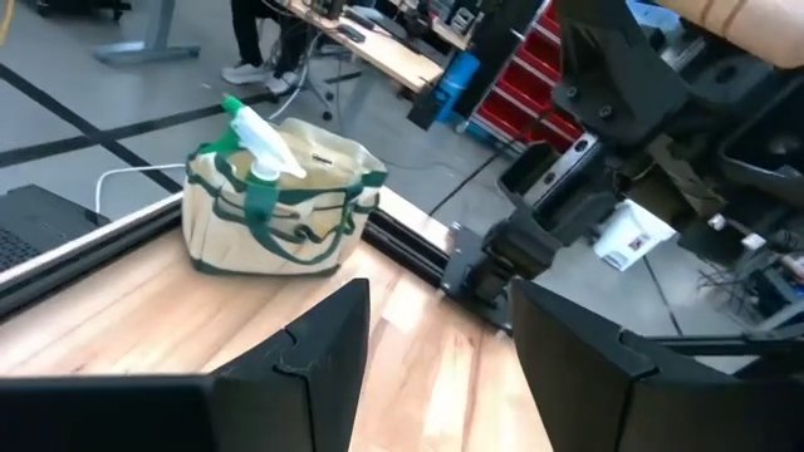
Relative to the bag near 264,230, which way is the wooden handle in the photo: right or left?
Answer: right
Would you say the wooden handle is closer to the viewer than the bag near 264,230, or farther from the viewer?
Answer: closer
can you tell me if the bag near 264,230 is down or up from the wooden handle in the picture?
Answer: down
